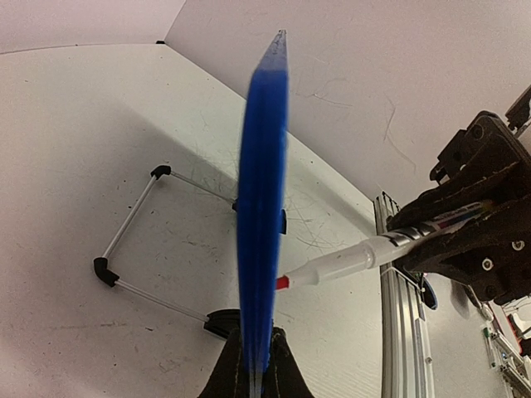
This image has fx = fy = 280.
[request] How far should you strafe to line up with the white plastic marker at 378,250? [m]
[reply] 0.040 to the right
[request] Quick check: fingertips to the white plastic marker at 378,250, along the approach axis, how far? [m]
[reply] 0.009
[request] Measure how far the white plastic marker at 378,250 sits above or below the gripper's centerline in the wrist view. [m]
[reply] 0.032 up
